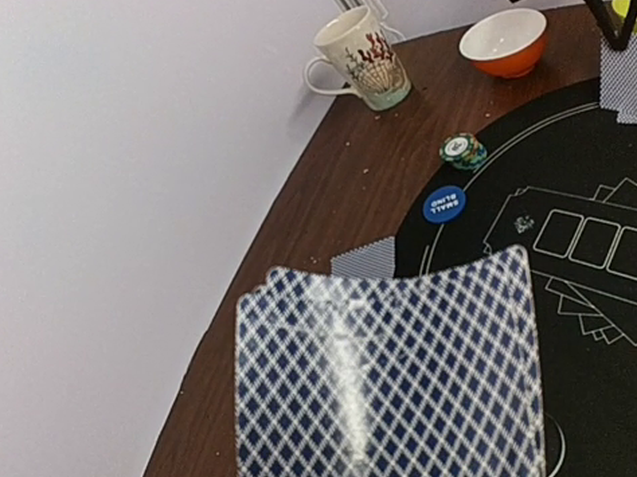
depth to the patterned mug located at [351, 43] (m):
0.54
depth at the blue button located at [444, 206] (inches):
18
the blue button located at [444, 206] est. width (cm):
5
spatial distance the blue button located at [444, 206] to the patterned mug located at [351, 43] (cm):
27
